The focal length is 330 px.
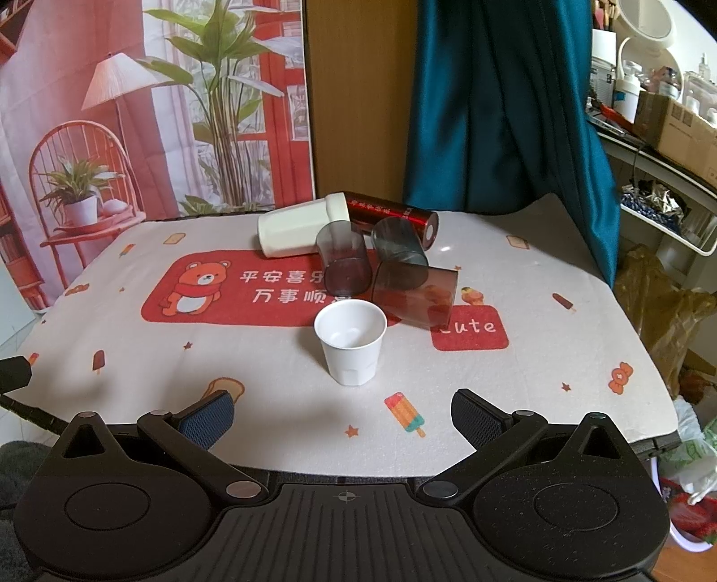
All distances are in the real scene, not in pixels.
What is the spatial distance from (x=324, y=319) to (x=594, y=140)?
18.75 inches

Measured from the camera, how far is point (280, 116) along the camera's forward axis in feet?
2.28

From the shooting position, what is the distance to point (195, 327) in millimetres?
394

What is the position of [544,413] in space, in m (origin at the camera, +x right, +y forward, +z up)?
(0.202, 0.289, -0.105)

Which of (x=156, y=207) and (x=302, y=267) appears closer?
(x=302, y=267)

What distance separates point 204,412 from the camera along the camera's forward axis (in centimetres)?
10.2

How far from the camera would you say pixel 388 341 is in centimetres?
37.4

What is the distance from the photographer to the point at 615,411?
0.905 feet

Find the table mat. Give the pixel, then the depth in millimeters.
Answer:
[135, 358], 350 millimeters

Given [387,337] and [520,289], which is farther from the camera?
[520,289]

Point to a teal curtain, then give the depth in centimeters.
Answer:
(502, 103), 42.5 centimeters

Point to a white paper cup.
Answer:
(351, 343)

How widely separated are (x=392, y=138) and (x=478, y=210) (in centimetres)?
22.9

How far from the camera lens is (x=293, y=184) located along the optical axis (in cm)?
81.5

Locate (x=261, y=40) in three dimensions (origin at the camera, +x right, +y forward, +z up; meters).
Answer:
(-0.194, 0.553, 0.616)

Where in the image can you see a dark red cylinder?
[392,217]

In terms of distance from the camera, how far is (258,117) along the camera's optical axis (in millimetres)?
684

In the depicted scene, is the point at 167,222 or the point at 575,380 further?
the point at 167,222

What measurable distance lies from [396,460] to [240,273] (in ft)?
1.14

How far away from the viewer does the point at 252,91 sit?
637 millimetres

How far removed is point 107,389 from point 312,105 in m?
0.71
